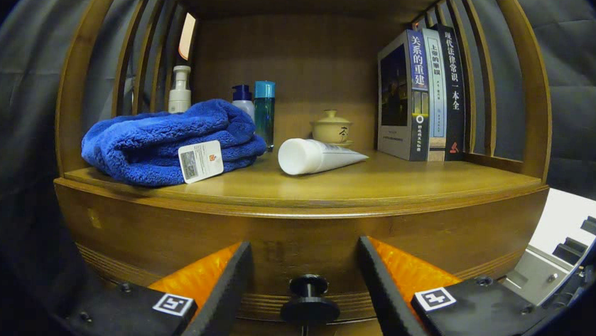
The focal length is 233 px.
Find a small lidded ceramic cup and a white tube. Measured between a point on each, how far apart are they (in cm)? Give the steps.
Small lidded ceramic cup: at (331, 127), depth ≈ 43.5 cm
White tube: at (315, 156), depth ≈ 23.9 cm
Offset in the image plane ≈ 7.0 cm
Depth offset = 43.5 - 23.9 = 19.6 cm
Total distance = sqrt(offset in the image plane^2 + depth offset^2) = sqrt(7.0^2 + 19.6^2) = 20.8 cm
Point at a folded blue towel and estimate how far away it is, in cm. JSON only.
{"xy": [163, 143], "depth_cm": 18.1}
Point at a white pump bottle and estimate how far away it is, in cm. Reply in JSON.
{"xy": [180, 90], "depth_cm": 39.9}
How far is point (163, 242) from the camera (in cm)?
15.1
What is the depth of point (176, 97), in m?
0.394
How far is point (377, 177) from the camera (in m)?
0.235
